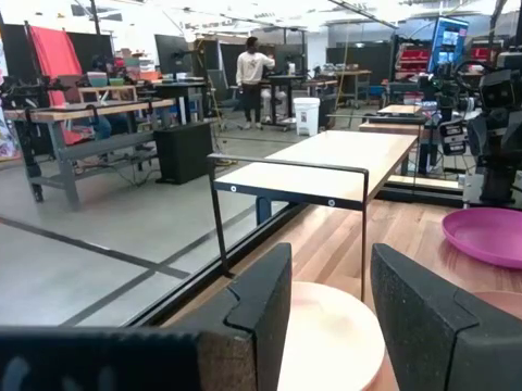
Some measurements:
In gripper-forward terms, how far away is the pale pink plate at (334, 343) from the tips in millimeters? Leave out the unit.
205
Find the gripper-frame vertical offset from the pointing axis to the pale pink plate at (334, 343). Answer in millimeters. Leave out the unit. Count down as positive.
220
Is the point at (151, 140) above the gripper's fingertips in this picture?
yes
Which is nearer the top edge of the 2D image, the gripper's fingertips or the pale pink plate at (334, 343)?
the gripper's fingertips
